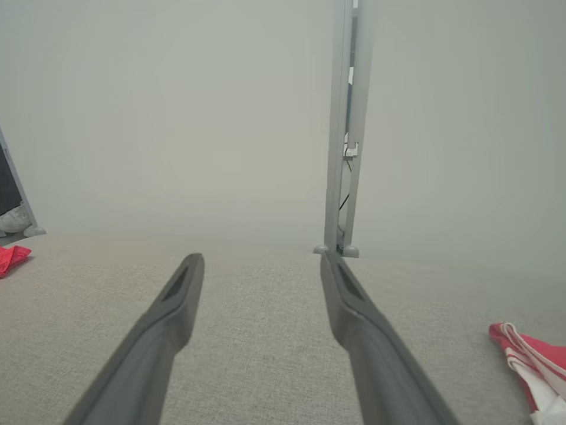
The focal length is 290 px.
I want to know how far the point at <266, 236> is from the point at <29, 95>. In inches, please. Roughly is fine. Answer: Going straight from the point at <266, 236> to the point at <29, 95> covers 31 in.
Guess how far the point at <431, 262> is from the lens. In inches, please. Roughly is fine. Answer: The depth of the point at <431, 262> is 30 in.
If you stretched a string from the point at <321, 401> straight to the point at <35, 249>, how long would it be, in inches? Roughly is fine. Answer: Straight-line distance, the point at <321, 401> to the point at <35, 249>: 23 in.
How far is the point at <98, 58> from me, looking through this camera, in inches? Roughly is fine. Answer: In this image, the depth of the point at <98, 58> is roughly 28 in.
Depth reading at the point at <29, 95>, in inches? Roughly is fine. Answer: Relative to the camera, the point at <29, 95> sits at a depth of 30 in.
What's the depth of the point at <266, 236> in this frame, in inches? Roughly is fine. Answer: The point at <266, 236> is at a depth of 32 in.
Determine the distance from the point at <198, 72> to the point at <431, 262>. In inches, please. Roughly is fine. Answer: Between the point at <198, 72> and the point at <431, 262>, the distance is 29 in.
